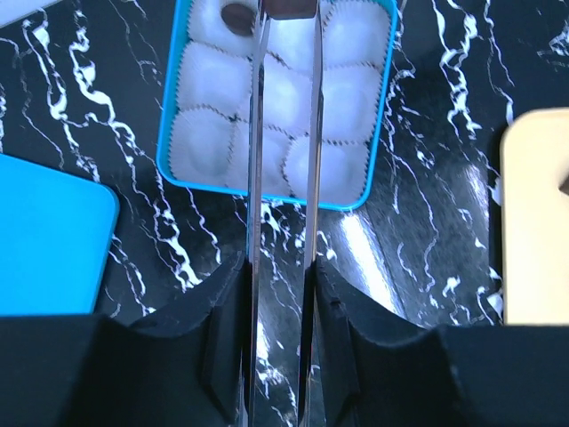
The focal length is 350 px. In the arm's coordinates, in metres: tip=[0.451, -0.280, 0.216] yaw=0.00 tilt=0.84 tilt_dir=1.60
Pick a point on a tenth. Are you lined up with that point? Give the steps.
Tenth: at (236, 16)
Where the gripper would land if lowered vertically: (290, 229)
Gap right in the picture ~ -0.051 m
Gap up in the picture ~ 0.197 m
Picture right, in the arm's axes = (cos(yaw), sin(yaw)) = (cos(0.00), sin(0.00)) = (1.000, 0.000)
Picture up, in the arm's axes = (-sin(yaw), cos(yaw)) = (0.000, 1.000)
Move = gap right * picture right + gap up * picture up = -0.051 * (1.000, 0.000) + 0.197 * (0.000, 1.000) = (-0.051, 0.197) m
New position = tip + move = (0.451, -0.280) + (-0.051, 0.197) = (0.400, -0.083) m
Distance to move = sqrt((-0.051)**2 + 0.197**2) = 0.203 m
Lined up (within 0.02 m)? 0.203 >= 0.02, so no
